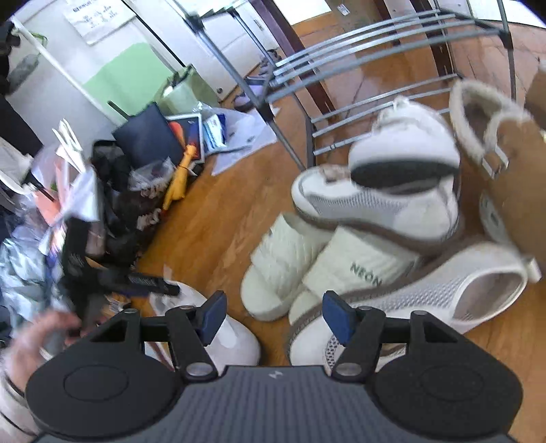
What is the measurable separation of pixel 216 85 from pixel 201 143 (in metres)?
0.59

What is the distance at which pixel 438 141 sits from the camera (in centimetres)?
17.3

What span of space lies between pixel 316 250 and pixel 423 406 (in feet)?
0.97

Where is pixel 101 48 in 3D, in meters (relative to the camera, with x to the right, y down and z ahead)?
(-0.782, -0.850, 0.715)

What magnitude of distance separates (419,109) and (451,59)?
393 mm

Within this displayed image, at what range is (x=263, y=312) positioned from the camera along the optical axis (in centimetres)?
35.3

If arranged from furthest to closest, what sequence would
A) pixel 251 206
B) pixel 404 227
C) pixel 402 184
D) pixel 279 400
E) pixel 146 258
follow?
pixel 146 258
pixel 251 206
pixel 404 227
pixel 402 184
pixel 279 400

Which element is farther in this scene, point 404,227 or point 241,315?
point 241,315

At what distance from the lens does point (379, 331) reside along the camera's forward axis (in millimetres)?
75

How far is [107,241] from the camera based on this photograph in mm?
608

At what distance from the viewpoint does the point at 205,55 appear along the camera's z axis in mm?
1110

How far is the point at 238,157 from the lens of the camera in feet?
2.39

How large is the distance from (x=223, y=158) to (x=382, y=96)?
1.684 ft

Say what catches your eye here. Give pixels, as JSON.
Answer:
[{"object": "grey metal rack", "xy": [341, 68]}]

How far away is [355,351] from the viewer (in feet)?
0.21

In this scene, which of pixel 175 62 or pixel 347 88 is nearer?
pixel 347 88

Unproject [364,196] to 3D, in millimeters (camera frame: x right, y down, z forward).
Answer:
(100, -43, 270)

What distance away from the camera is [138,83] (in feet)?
2.83
